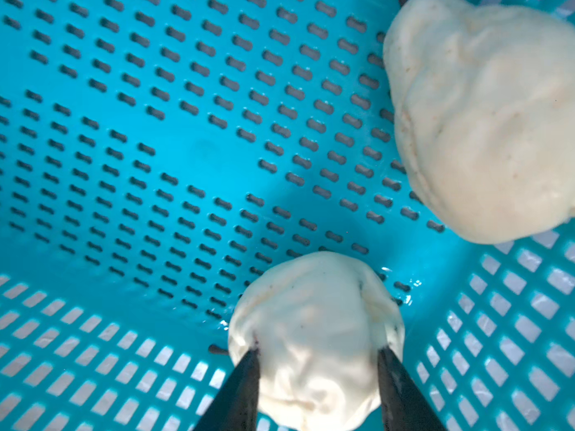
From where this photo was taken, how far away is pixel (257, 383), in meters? Approximately 0.095 meters
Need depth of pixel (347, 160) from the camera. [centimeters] Approximately 13.6 centimeters
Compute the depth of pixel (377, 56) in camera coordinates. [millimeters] Approximately 122 millimeters
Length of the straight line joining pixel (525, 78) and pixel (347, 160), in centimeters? Approximately 7.8 centimeters
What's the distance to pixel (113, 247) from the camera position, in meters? Approximately 0.171 meters
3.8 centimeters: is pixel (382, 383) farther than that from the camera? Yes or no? Yes
